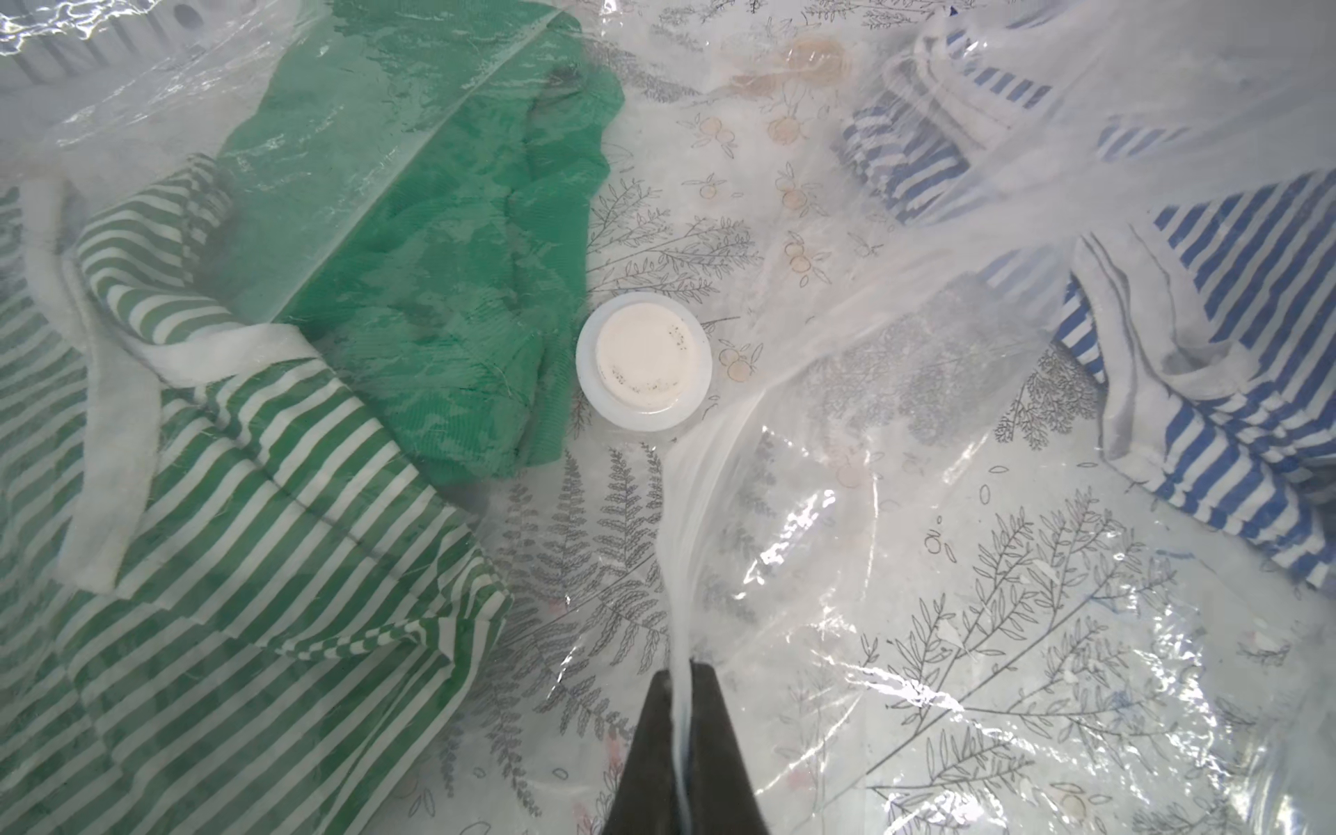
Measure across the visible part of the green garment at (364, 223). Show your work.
Real size: about 14.2 cm
Opposite edges: (237, 202), (584, 261)
Size in pixels = sqrt((584 - 237)^2 + (261 - 202)^2) = 352 px
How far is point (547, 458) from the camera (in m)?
0.179
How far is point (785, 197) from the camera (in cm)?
22.5
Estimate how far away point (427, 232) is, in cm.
19.9
